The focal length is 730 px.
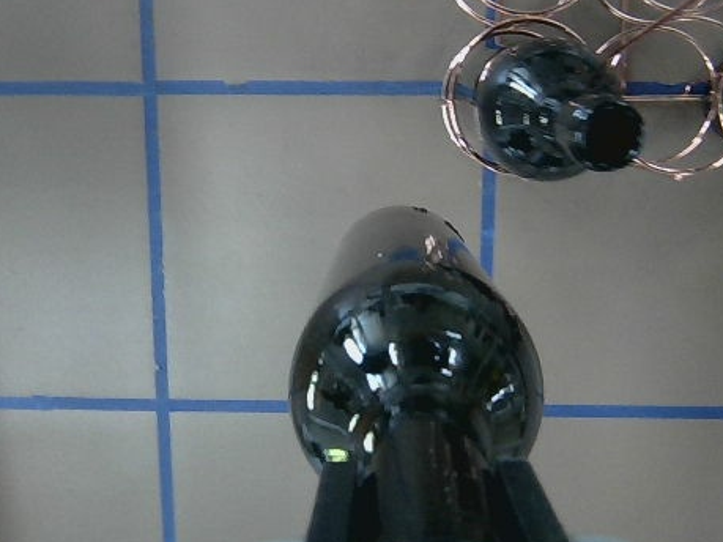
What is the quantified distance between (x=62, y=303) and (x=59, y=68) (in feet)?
0.572

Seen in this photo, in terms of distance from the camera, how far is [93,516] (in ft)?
1.959

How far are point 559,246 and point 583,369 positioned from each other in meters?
0.096

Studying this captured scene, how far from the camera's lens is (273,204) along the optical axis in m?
0.537

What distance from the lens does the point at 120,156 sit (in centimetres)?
53.5

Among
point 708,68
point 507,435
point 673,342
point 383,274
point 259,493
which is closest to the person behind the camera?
point 507,435

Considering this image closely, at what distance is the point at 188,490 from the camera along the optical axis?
0.589 meters

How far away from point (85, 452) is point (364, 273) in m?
0.446

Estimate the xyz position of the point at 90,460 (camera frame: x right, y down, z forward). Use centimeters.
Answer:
(-21.3, 14.9, 58.7)

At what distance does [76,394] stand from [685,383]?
465 millimetres

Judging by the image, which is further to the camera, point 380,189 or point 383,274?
point 380,189

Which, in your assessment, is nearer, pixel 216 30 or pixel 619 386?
pixel 216 30

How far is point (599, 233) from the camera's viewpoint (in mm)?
531

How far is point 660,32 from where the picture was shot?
49.7 centimetres

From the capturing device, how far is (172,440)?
22.85 inches

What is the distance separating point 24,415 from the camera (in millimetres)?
582

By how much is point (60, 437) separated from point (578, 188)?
440 mm

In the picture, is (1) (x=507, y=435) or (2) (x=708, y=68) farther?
(2) (x=708, y=68)

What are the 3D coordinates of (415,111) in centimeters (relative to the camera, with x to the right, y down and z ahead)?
(3.8, -11.4, 51.8)

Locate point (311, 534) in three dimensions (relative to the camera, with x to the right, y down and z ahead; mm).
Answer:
(-9, 45, 129)

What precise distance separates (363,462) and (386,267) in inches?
2.74

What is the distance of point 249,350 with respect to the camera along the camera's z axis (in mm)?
562

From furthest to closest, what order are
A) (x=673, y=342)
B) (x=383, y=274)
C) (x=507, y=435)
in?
(x=673, y=342) > (x=383, y=274) > (x=507, y=435)
